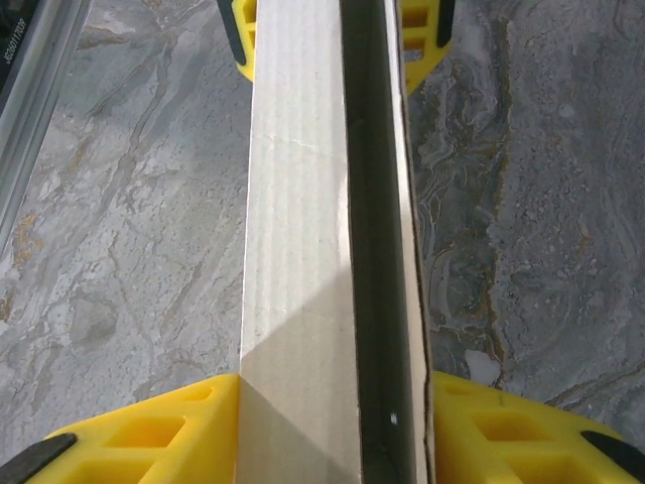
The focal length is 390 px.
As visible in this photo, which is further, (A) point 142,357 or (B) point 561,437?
(A) point 142,357

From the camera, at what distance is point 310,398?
0.079 metres

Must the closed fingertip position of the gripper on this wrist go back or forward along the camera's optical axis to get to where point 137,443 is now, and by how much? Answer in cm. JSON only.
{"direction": "back", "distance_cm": 2.2}

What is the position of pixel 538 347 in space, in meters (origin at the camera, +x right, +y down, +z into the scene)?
(0.113, 0.055, 0.206)

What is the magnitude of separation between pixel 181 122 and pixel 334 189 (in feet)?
0.727

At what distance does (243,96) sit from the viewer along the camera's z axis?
0.282 metres

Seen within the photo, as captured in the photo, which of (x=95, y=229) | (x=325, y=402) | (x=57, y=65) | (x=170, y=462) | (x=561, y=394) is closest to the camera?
(x=170, y=462)

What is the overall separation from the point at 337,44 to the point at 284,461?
0.339 ft

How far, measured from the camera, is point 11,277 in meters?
0.244

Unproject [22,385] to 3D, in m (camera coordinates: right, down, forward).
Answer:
(-0.169, 0.081, 0.219)

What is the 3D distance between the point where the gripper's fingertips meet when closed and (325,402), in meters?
0.016

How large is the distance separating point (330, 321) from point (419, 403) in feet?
0.080

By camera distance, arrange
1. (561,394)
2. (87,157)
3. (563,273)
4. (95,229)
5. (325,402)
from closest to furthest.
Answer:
(325,402)
(561,394)
(563,273)
(95,229)
(87,157)

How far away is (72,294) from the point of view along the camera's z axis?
0.237 metres

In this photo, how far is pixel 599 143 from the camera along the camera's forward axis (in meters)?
0.246

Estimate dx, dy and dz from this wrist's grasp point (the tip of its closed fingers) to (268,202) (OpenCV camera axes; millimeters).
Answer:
(-15, -45, 4)

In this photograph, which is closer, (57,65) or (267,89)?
(267,89)

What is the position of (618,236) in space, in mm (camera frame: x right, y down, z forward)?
(169, -3, 224)

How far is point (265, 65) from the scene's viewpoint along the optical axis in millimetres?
112

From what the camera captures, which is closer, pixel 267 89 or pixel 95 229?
pixel 267 89

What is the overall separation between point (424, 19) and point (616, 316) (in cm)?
18.1

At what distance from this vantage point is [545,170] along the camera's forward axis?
24.2cm

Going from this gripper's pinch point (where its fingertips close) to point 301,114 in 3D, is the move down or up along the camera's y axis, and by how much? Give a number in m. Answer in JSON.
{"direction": "up", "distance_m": 0.069}

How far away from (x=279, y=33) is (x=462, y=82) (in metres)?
0.198

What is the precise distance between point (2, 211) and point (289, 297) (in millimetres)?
274

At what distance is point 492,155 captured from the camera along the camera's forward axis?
0.817 feet

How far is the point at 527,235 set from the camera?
8.99 inches
